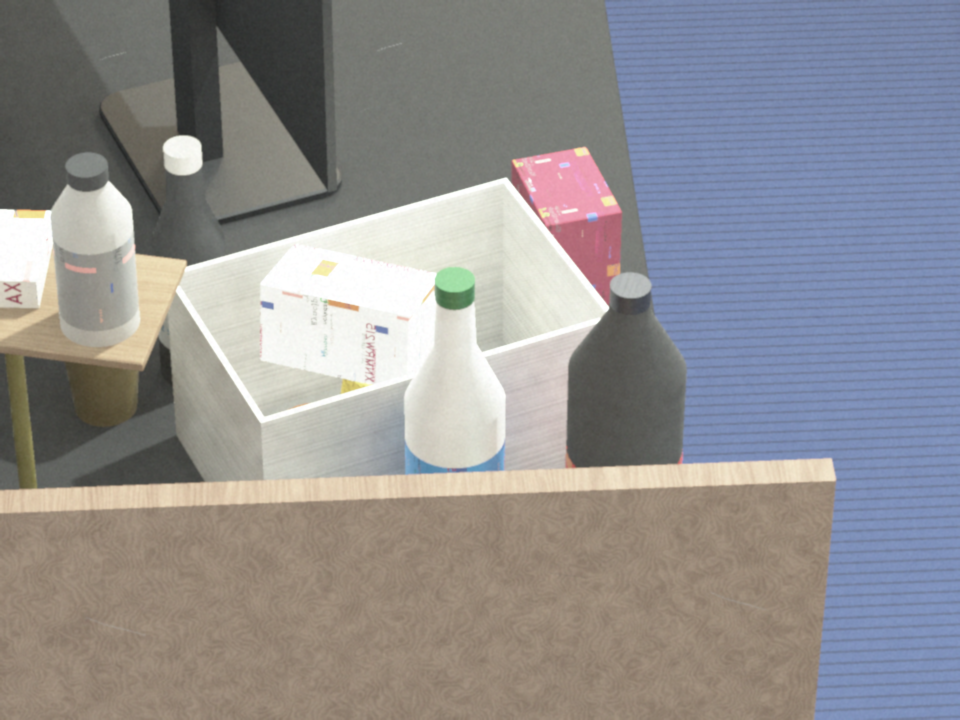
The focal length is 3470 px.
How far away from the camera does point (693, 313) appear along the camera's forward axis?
14.336 feet

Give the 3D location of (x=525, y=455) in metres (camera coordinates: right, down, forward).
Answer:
(0.036, 0.076, 2.763)

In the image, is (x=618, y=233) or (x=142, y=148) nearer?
(x=618, y=233)

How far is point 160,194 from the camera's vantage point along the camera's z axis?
310.1 cm

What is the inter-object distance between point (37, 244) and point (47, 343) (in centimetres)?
8.9

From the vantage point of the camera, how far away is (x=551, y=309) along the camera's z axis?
9.280 ft

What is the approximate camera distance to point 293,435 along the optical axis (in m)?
2.64

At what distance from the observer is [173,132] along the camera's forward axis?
317.3 centimetres

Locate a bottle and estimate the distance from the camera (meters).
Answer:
(94,256), 2.502 meters

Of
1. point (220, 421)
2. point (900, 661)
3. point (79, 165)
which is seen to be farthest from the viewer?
point (900, 661)

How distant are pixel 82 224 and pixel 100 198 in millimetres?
23

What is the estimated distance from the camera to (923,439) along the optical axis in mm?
4185

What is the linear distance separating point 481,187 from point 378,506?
833mm

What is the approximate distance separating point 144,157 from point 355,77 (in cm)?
23.4

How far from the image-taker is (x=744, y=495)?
2.06m

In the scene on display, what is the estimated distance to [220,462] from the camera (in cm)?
275.8

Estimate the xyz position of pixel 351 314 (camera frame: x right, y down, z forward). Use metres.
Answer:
(-0.100, -0.035, 2.690)

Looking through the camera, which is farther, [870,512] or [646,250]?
[646,250]
